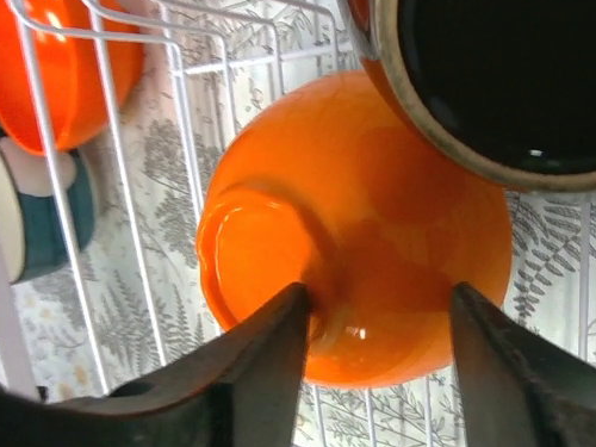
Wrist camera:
### Let me know the depth of pixel <357, 150>.
A: 56.6 centimeters
B: 35.2 centimeters
C: 13.6 centimeters
D: 21.9 centimeters
C

### How far does the camera sit from pixel <237, 436>?
A: 17.4 centimeters
B: 11.7 centimeters
C: 7.9 centimeters
D: 26.0 centimeters
C

### Distance, pixel <237, 436> to pixel <88, 278>?
A: 17.8 centimeters
B: 38.8 centimeters
C: 84.5 centimeters
D: 8.2 centimeters
B

### Estimate the depth separation of pixel <88, 278> relative to pixel <25, 277>.
A: 13.7 centimeters
B: 7.9 centimeters
B

### the depth at pixel <285, 392>?
A: 11.4 centimeters
B: 6.1 centimeters
A

### Can you tell how far pixel <284, 73> is from the camera?
A: 11.6 centimeters
B: 24.3 centimeters
B

### Distance from pixel <285, 392> to pixel <357, 150>?
A: 9.3 centimeters
B: 13.8 centimeters
C: 6.3 centimeters
D: 20.4 centimeters
C

### Please tell me the depth of pixel <166, 8> as seen from the camera.
A: 78.4 centimeters
B: 47.4 centimeters
C: 28.6 centimeters
C

